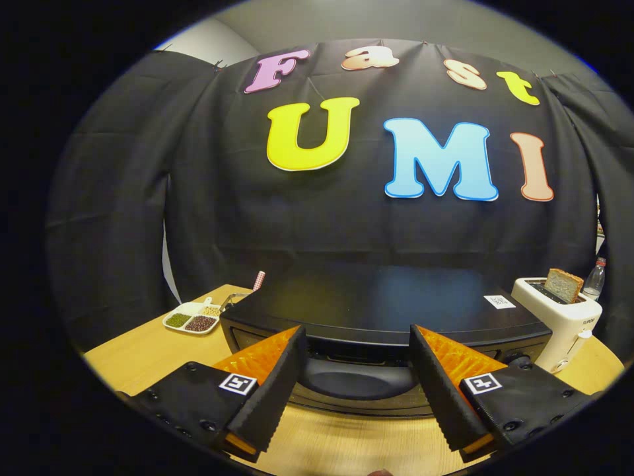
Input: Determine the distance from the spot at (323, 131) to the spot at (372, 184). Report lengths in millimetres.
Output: Approximately 272 mm.
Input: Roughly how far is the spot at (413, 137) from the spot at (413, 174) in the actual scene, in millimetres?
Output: Approximately 144 mm.
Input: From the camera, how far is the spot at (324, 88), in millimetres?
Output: Approximately 603 mm.
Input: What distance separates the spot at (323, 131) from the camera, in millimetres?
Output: Approximately 627 mm.
